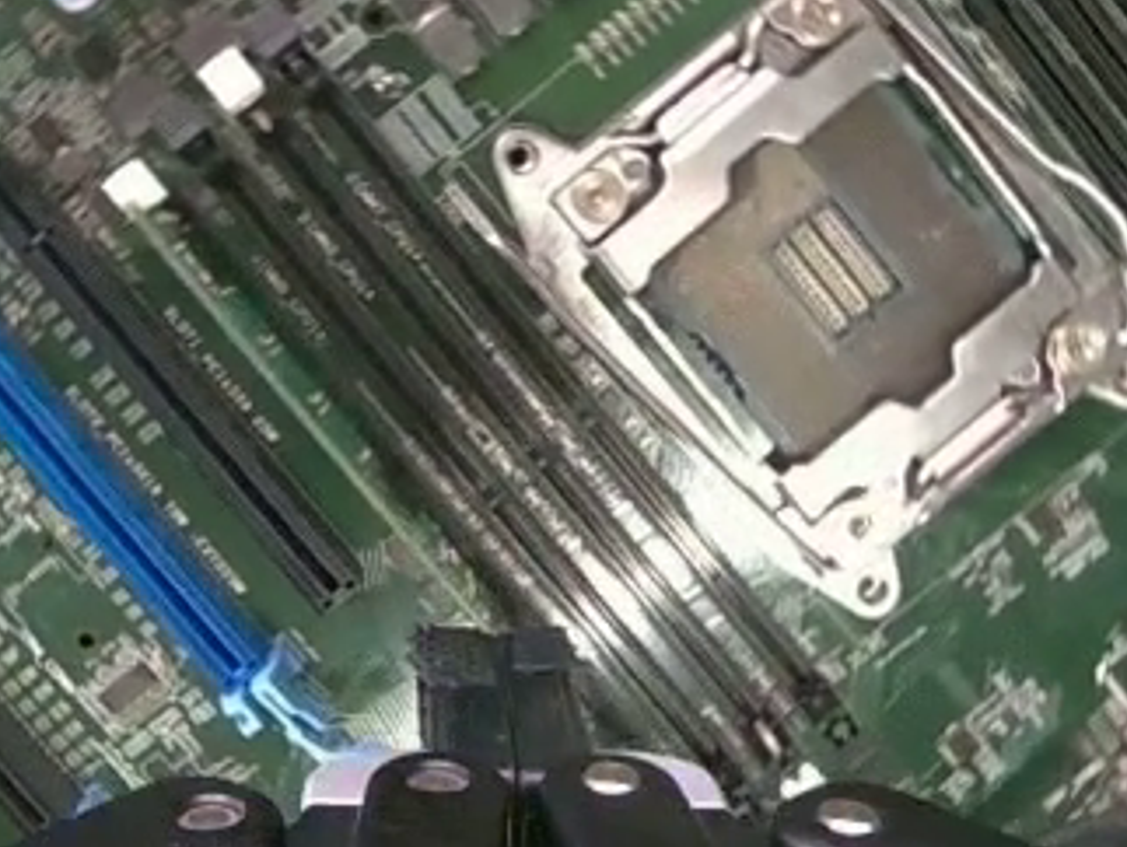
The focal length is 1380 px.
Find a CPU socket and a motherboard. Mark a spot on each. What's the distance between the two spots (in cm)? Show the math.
CPU socket: pixel (834, 264), depth: about 22.8 cm
Motherboard: pixel (600, 99), depth: about 22.8 cm
Offset in the image plane: about 4.8 cm
Depth offset = 22.8 - 22.8 = 0.0 cm
Total distance = sqrt(offset in the image plane^2 + depth offset^2) = sqrt(4.8^2 + 0.0^2) = 4.8 cm
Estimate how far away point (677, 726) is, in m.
0.233
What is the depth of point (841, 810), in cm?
10.3
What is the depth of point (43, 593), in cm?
23.0
